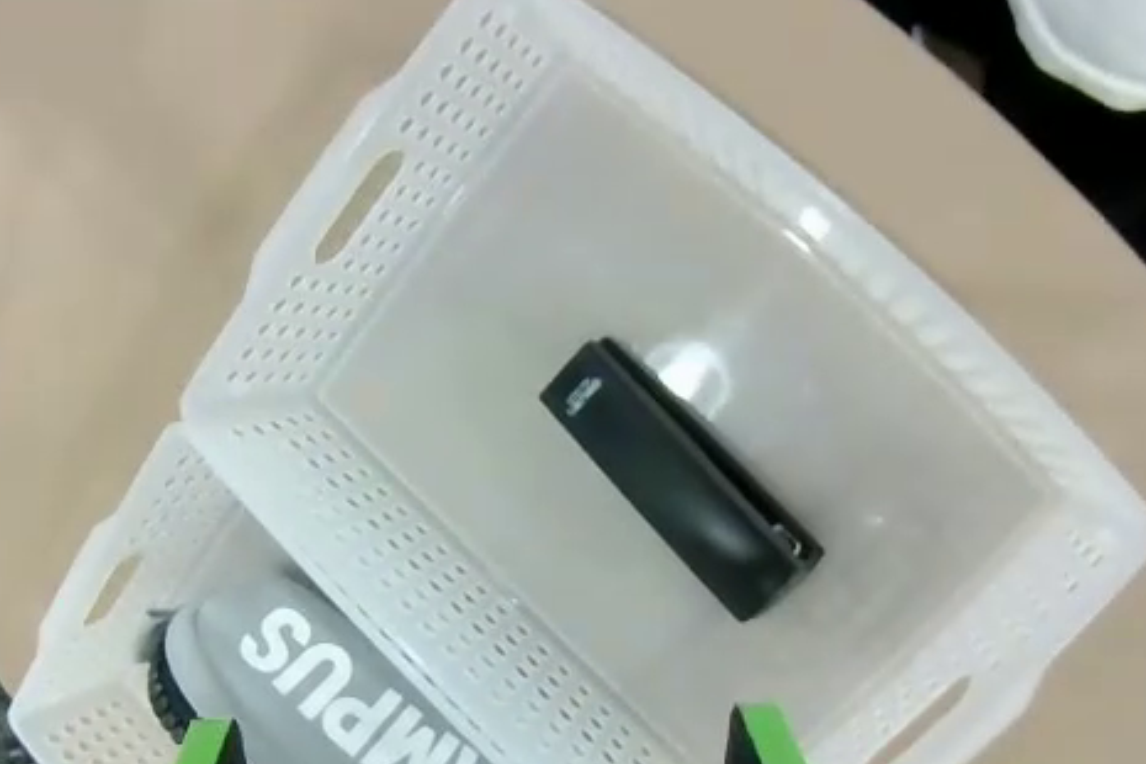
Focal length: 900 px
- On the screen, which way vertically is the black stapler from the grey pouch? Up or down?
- up
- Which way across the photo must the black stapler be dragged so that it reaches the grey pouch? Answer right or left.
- left
